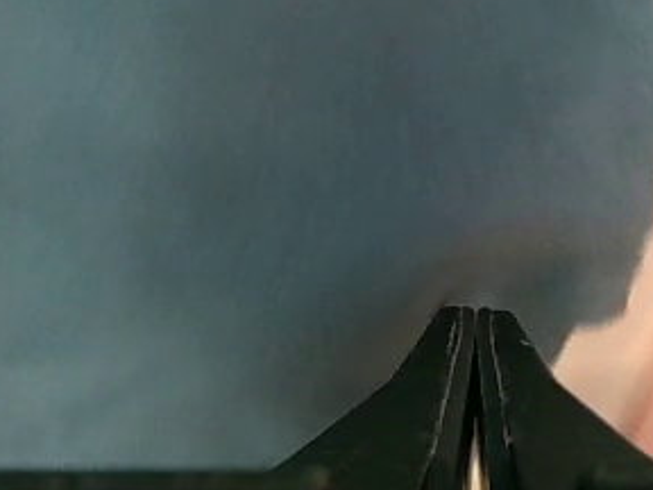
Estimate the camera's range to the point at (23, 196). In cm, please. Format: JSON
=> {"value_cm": 13.2}
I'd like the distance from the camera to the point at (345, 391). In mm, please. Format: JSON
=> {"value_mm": 154}
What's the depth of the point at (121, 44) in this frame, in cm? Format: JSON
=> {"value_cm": 12.4}
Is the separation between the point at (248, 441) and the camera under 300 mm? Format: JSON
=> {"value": true}
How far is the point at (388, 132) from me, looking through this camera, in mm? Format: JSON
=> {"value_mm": 135}
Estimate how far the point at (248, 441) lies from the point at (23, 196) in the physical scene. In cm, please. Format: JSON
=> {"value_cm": 5.5}
